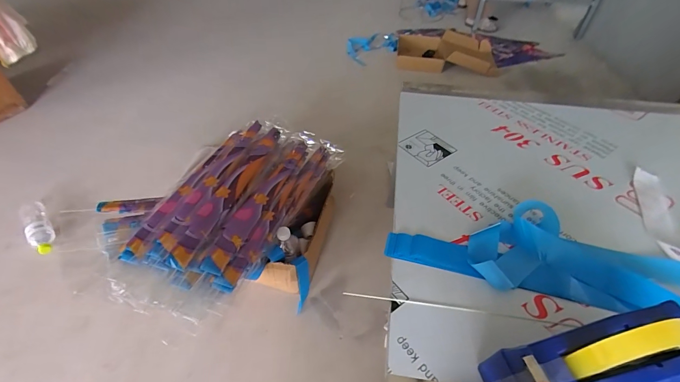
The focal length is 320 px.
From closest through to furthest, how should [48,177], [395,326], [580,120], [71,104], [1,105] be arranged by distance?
1. [395,326]
2. [580,120]
3. [48,177]
4. [1,105]
5. [71,104]

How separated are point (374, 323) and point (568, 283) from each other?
0.51 meters

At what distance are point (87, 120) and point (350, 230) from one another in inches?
55.40

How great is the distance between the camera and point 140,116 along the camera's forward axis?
1.53m

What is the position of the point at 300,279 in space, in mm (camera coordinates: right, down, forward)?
(-102, 230, 835)

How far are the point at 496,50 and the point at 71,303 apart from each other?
95.23 inches

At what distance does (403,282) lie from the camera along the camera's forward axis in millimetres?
457

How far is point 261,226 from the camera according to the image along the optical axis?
768 mm

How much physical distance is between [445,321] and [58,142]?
174.1 cm

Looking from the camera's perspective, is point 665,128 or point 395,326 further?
point 665,128

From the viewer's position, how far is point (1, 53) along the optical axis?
4.220 feet

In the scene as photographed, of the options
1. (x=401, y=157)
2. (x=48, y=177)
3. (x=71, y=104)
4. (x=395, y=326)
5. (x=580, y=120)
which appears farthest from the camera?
(x=71, y=104)

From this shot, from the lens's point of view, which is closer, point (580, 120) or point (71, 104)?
point (580, 120)

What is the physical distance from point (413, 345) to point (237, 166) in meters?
0.64

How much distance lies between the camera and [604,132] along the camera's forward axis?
705 millimetres

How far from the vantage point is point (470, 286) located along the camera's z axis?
0.46 m

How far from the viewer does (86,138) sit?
1.46 metres

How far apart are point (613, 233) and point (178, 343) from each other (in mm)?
946

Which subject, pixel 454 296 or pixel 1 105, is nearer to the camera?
pixel 454 296

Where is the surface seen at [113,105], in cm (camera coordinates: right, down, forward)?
(-112.2, -42.5, 159.5)

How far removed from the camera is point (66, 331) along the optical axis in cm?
84.3

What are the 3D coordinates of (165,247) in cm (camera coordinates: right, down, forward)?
(-35.7, 11.6, 65.8)

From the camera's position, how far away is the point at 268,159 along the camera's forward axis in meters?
0.90
